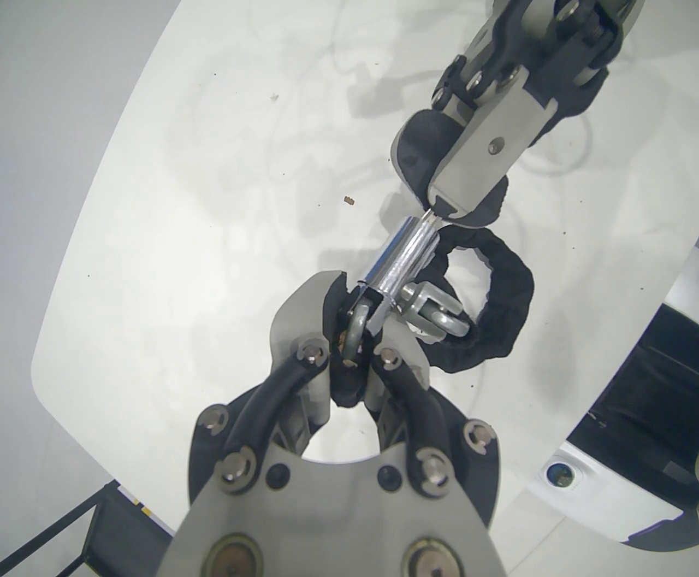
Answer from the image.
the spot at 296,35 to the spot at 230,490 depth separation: 8.0 in.
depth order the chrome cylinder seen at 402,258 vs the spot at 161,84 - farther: The spot at 161,84.
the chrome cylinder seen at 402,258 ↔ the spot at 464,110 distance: 2.7 in.
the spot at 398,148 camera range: 4.2 in.
